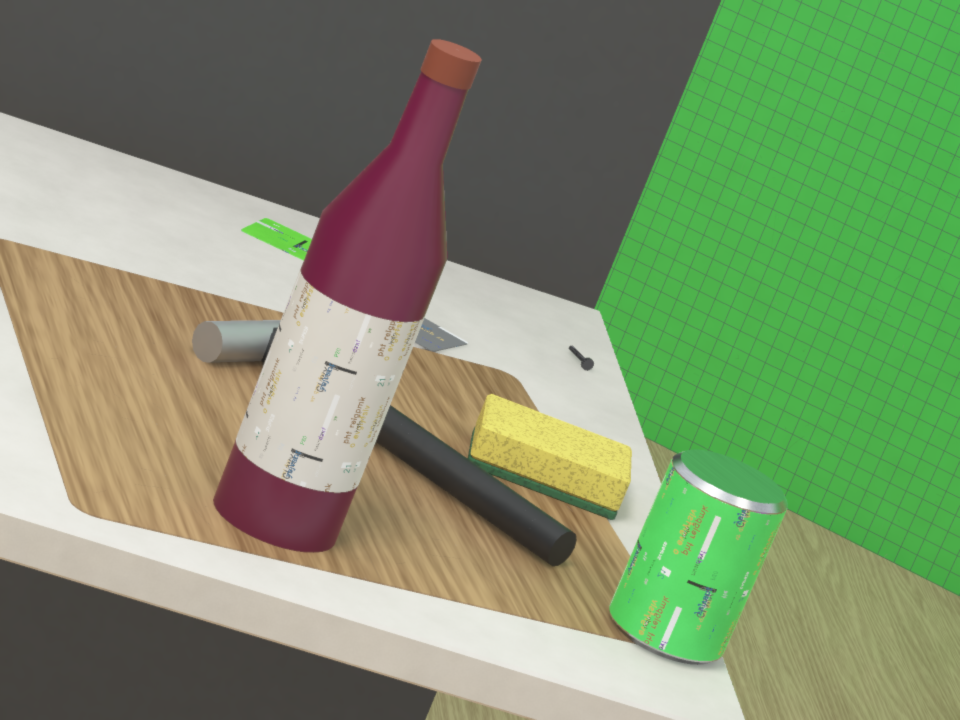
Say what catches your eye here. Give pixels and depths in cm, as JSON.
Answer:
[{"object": "bottle", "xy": [348, 327], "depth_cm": 190.7}, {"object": "can", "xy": [697, 557], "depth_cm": 198.8}]

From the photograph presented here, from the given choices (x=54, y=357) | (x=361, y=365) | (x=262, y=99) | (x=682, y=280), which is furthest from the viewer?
(x=682, y=280)

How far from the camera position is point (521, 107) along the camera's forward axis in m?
2.622

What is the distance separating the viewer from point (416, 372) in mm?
2322

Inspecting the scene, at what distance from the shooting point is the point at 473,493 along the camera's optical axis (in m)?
2.104

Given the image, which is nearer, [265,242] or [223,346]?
[223,346]

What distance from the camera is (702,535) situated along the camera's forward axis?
78.11 inches

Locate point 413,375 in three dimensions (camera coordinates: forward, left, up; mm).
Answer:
(2314, 45, -11)

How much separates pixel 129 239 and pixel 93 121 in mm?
261

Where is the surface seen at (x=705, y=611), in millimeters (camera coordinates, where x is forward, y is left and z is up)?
(2000, -133, -148)

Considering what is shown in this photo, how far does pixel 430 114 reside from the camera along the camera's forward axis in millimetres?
1890

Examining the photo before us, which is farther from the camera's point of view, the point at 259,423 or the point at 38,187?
the point at 38,187

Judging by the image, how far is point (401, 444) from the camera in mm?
2139

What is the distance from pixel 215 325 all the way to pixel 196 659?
2.121 ft

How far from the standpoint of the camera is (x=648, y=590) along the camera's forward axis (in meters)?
2.004

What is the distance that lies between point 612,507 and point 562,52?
1.749 ft

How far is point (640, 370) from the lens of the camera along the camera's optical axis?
14.724 feet

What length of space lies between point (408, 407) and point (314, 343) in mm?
342
